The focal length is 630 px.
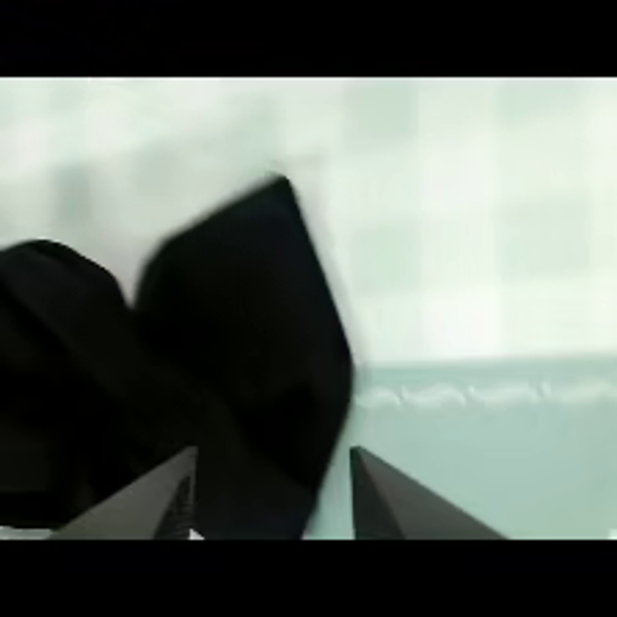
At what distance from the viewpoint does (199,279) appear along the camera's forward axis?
0.41m

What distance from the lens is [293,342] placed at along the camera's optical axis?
1.245ft

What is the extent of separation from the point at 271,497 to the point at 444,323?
0.499 feet

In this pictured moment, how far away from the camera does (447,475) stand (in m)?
0.34

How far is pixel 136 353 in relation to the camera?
0.43 m

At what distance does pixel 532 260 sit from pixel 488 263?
0.02m

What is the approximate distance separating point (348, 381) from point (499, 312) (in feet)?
0.31

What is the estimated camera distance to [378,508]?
164 mm

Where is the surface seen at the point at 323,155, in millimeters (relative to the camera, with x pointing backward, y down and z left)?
(-359, -107, -32)

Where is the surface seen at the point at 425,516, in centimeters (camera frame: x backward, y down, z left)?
(-14.3, 3.9, -3.6)

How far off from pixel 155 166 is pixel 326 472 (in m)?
0.23

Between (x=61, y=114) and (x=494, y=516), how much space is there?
393 mm

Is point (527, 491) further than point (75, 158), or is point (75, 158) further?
point (75, 158)

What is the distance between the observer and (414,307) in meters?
0.34

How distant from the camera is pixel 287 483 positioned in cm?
39.0

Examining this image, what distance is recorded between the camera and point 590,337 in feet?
0.97

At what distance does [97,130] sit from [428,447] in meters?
0.31

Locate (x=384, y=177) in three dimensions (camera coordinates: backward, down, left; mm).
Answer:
(-341, -89, -63)

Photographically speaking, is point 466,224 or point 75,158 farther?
point 75,158

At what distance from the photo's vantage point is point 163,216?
16.72 inches
